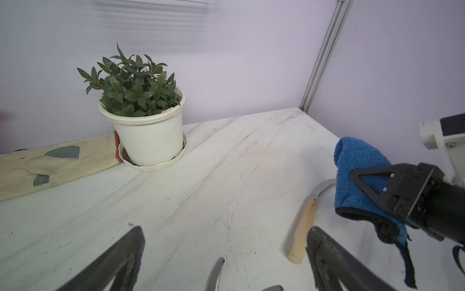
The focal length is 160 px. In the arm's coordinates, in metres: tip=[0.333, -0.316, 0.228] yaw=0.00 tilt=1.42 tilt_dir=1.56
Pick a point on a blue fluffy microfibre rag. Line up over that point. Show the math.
Blue fluffy microfibre rag: pixel (356, 155)
Spot straight below the gripper: below the image
Offset right in the image ≈ 0.234 m
Offset up in the image ≈ 0.176 m
Image right, in the arm's axes = (cos(yaw), sin(yaw)) = (cos(0.00), sin(0.00)) = (1.000, 0.000)
Image up, in the arm's axes = (-sin(yaw), cos(yaw)) = (0.000, 1.000)
Move = offset right × image right + offset up × image up = 0.234 × (1.000, 0.000) + 0.176 × (0.000, 1.000) = (0.234, 0.176) m
New position = tip + move = (0.333, -0.316) + (0.234, 0.176) = (0.567, -0.140) m
Length of the move = √(0.234² + 0.176²) = 0.293 m
Lined up to begin with (within 0.02 m)? 0.293 ≥ 0.02, so no
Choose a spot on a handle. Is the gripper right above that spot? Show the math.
Handle: pixel (296, 252)
Spot straight below the gripper: below the image
Offset right in the image ≈ 0.126 m
Offset up in the image ≈ 0.071 m
Image right, in the arm's axes = (cos(yaw), sin(yaw)) = (cos(0.00), sin(0.00)) = (1.000, 0.000)
Image up, in the arm's axes = (-sin(yaw), cos(yaw)) = (0.000, 1.000)
Move = offset right × image right + offset up × image up = 0.126 × (1.000, 0.000) + 0.071 × (0.000, 1.000) = (0.126, 0.071) m
New position = tip + move = (0.333, -0.316) + (0.126, 0.071) = (0.459, -0.245) m
Length of the move = √(0.126² + 0.071²) = 0.145 m
Lined up (within 0.02 m)? 0.145 ≥ 0.02, so no
